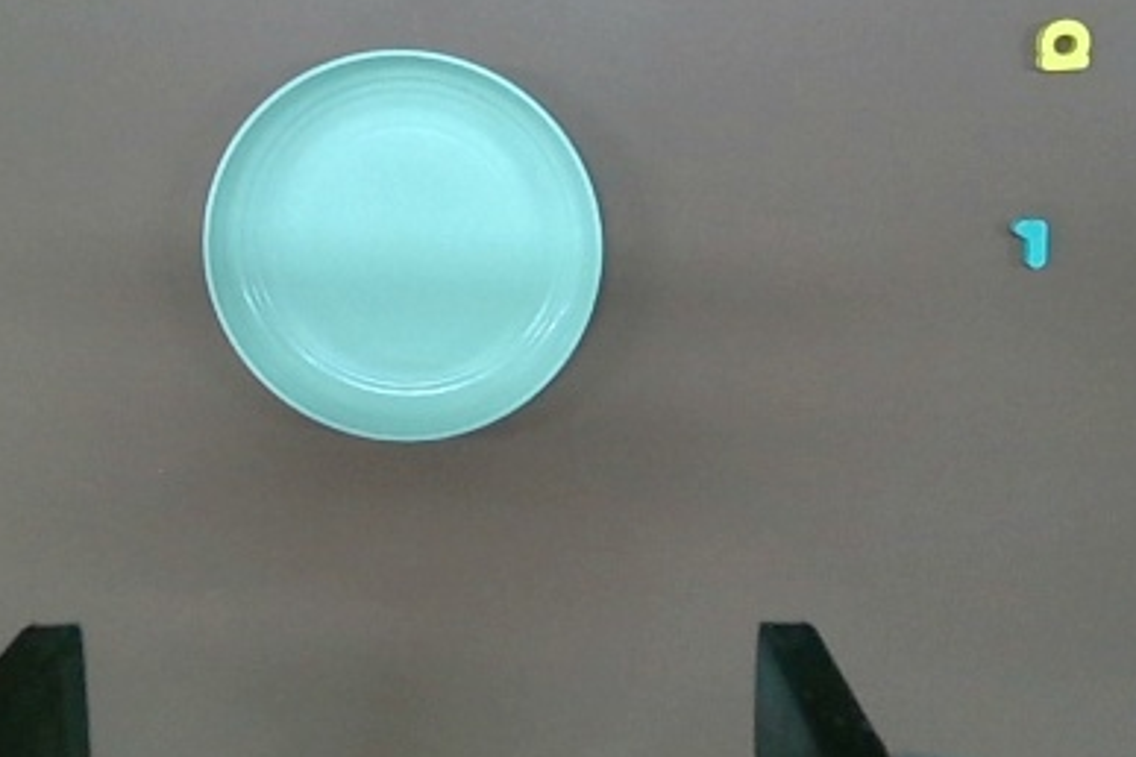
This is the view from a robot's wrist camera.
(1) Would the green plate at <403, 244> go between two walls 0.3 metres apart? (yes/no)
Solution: Yes
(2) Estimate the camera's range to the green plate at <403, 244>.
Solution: Roughly 0.584 metres
